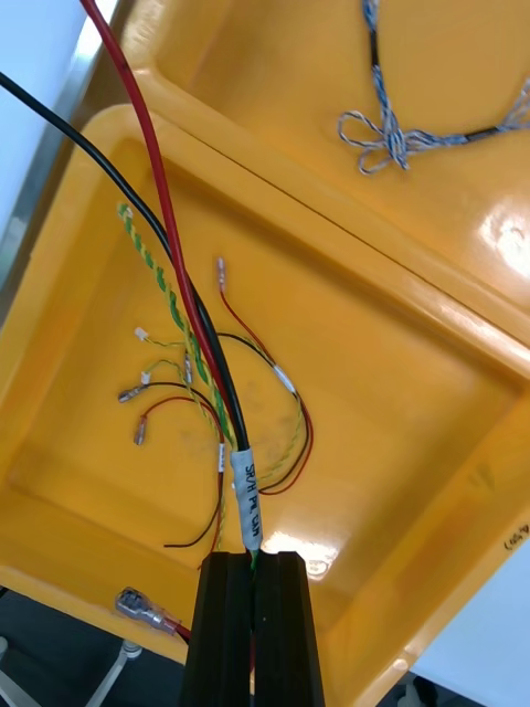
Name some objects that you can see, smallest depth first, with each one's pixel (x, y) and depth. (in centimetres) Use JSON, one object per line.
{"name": "yellow plastic tray", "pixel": [267, 84], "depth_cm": 25.9}
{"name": "blue white twisted cable", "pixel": [398, 144], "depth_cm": 26.3}
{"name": "yellow plastic tray", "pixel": [414, 488], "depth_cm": 33.9}

